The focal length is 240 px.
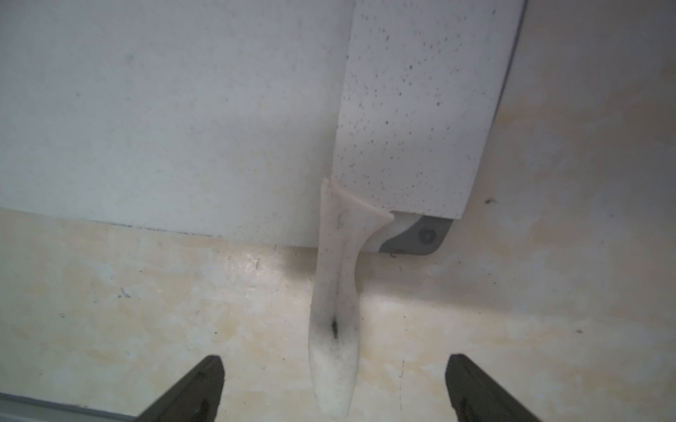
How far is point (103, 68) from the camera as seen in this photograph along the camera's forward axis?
10.5 centimetres

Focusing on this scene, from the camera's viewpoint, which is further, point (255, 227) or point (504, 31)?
point (255, 227)

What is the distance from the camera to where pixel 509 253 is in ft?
0.382

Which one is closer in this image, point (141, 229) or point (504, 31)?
point (504, 31)

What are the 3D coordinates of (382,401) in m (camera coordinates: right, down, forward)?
(0.030, 0.106, 0.147)

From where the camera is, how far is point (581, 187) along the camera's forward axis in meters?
0.105

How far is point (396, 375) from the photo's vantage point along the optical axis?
141 mm

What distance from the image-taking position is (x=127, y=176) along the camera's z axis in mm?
119

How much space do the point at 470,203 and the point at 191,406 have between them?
0.425 ft

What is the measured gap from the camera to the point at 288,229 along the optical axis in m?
0.120

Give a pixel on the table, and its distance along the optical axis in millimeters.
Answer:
(548, 292), 120 millimeters

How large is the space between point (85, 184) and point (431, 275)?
0.606 feet

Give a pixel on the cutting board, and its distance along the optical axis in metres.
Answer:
(164, 109), 0.108 metres

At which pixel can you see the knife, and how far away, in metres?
(409, 109), 0.095 metres

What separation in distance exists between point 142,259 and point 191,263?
2.9 cm

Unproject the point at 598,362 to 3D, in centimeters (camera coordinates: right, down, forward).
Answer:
(14.2, 7.2, 12.7)

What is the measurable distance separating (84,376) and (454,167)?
0.269m

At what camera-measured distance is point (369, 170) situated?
0.103m

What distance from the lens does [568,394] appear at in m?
0.134

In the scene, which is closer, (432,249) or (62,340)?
(432,249)
